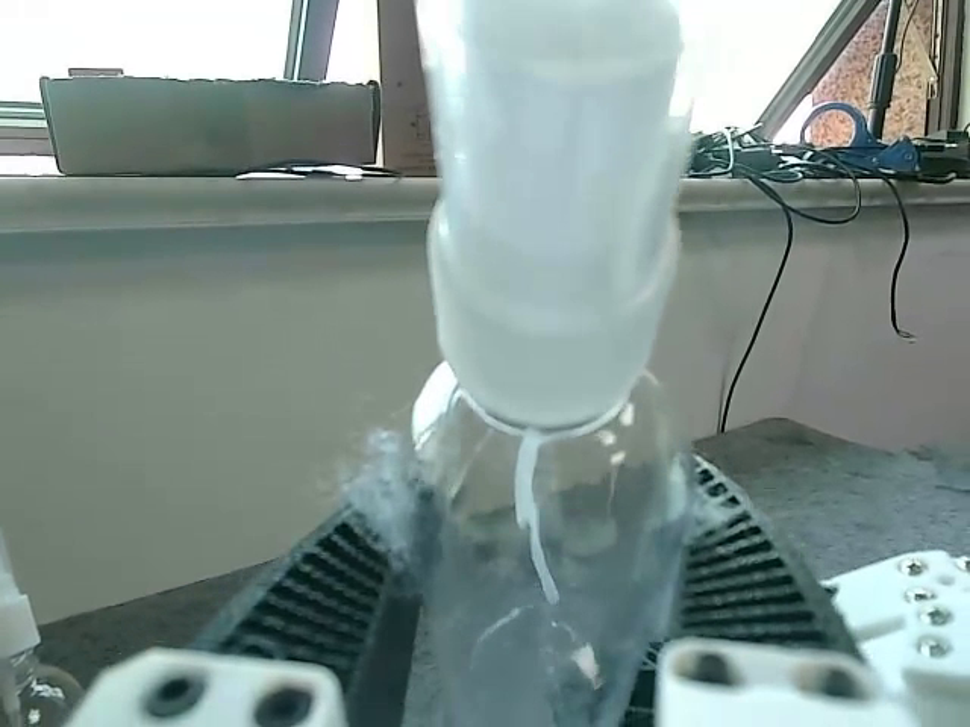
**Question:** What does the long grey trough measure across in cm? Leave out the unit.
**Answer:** 5.7

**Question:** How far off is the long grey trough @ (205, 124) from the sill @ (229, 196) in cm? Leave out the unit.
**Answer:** 4.5

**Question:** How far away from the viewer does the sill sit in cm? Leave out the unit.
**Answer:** 44.6

